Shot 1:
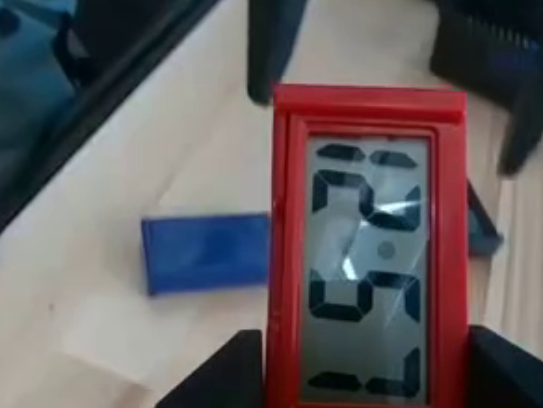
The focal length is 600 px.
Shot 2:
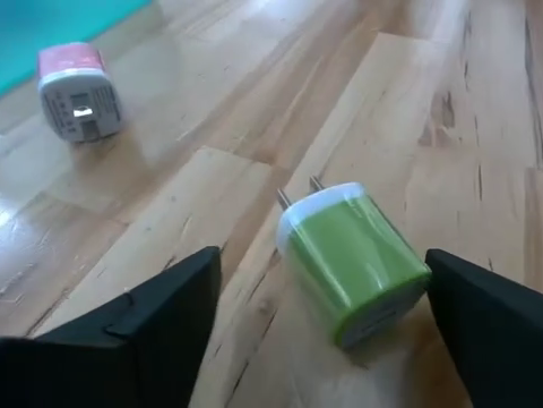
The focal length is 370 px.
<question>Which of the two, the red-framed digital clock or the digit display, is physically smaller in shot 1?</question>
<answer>the digit display</answer>
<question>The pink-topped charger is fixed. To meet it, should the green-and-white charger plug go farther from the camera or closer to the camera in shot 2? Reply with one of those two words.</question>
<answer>farther</answer>
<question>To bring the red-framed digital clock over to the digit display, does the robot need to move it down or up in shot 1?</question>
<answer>up</answer>
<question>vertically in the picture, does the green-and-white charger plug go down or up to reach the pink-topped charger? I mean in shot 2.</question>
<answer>up</answer>
